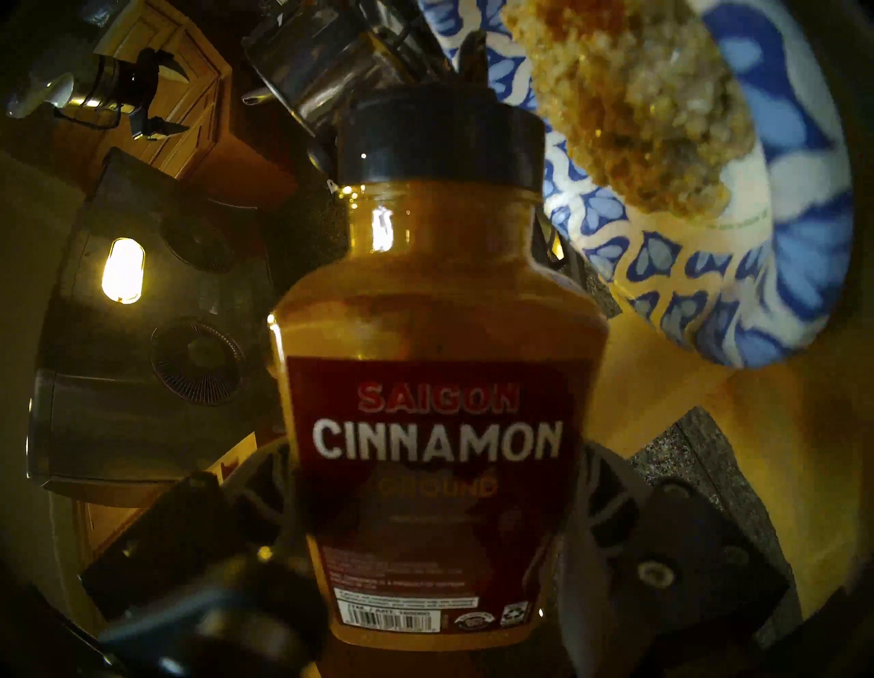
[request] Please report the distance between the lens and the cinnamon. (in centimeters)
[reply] 6.8
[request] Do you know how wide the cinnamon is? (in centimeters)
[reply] 7.5
